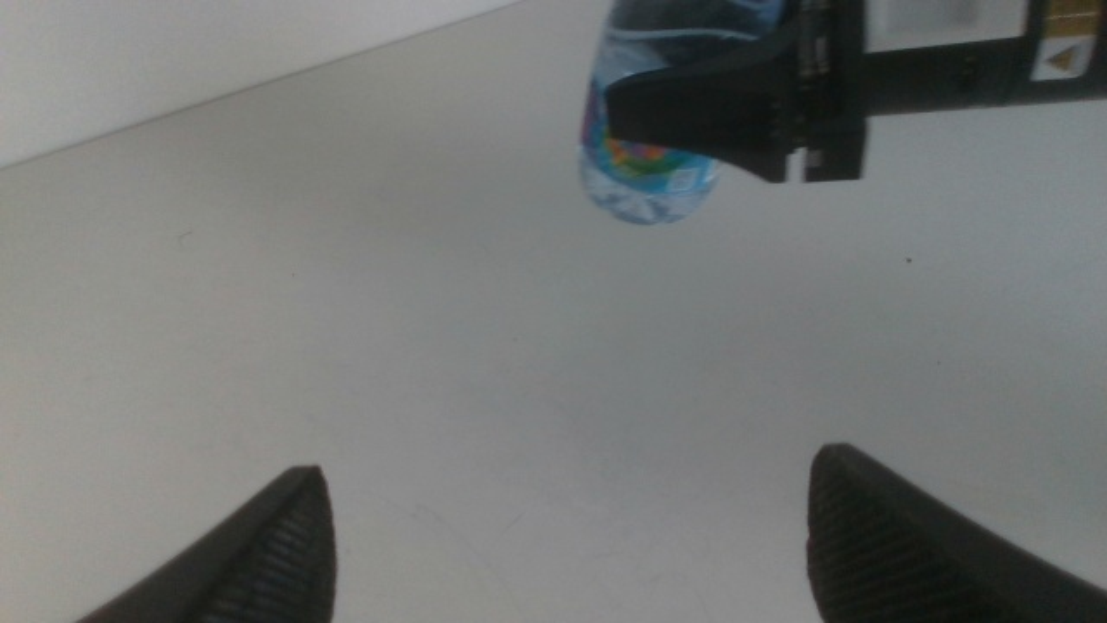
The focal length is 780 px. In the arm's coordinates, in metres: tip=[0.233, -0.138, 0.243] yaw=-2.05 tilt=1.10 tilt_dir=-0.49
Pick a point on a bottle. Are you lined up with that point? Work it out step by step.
Bottle: at (647, 182)
Where the gripper would land, going straight down: below the picture
Gap right in the picture ≈ 0.035 m
Gap up in the picture ≈ 0.178 m
Picture right, in the arm's axes = (cos(yaw), sin(yaw)) = (cos(-2.05), sin(-2.05)) = (-0.461, -0.887)
Picture up, in the arm's axes = (-sin(yaw), cos(yaw)) = (0.887, -0.461)
Move = gap right * picture right + gap up * picture up = 0.035 * (-0.461, -0.887) + 0.178 * (0.887, -0.461) = (0.142, -0.113) m
Goal = tip + move = (0.233, -0.138) + (0.142, -0.113) = (0.375, -0.251) m
Length of the move = sqrt(0.142^2 + (-0.113)^2) = 0.181 m
Lined up (within 0.02 m)? 0.181 >= 0.02, so no
